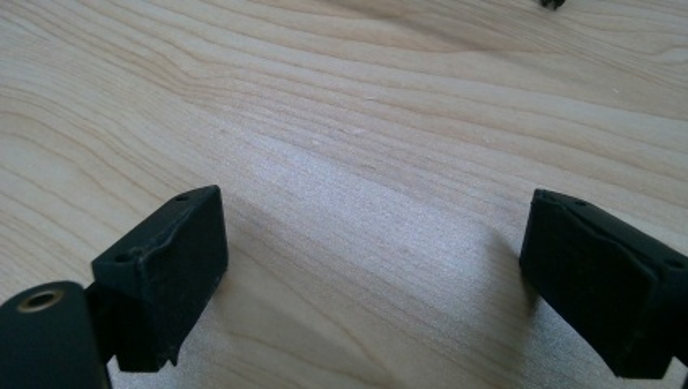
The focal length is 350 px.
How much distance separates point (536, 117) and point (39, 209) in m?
0.17

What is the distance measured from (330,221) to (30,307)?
0.07m

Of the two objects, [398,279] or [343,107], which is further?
[343,107]

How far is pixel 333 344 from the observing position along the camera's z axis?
3.57 inches

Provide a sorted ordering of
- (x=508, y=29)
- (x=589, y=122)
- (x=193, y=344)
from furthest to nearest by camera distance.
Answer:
1. (x=508, y=29)
2. (x=589, y=122)
3. (x=193, y=344)

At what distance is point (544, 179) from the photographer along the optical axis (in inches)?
4.44

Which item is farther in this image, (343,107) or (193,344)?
(343,107)

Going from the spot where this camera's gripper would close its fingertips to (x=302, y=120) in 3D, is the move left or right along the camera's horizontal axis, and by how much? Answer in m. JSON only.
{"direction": "left", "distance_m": 0.023}

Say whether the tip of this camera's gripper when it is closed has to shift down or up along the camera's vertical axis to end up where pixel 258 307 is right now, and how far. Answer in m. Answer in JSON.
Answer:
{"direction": "down", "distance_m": 0.024}

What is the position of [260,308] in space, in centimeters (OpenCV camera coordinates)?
(-2.2, 3.1, 9.5)

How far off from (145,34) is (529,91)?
15.2 centimetres

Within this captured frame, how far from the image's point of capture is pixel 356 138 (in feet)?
0.39

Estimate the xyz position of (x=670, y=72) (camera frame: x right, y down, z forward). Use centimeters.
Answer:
(12.5, -4.6, 13.3)

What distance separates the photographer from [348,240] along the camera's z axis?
0.10 metres

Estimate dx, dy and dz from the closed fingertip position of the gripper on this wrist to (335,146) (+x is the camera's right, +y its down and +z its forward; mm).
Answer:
(-12, -22, 6)

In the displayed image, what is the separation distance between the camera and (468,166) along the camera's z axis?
0.12 metres

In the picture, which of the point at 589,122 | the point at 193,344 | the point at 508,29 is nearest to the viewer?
the point at 193,344

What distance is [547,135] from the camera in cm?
12.0

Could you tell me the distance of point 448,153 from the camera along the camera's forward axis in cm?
11.7

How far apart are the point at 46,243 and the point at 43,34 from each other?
0.10 metres

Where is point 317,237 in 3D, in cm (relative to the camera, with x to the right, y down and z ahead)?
(-0.8, 1.3, 10.4)

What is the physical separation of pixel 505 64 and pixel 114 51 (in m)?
0.15

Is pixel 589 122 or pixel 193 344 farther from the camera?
pixel 589 122

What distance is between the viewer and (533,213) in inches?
3.35

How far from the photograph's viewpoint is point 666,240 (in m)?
0.10

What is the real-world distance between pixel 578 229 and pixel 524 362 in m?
0.04

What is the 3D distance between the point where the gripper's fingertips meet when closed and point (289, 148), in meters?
0.04
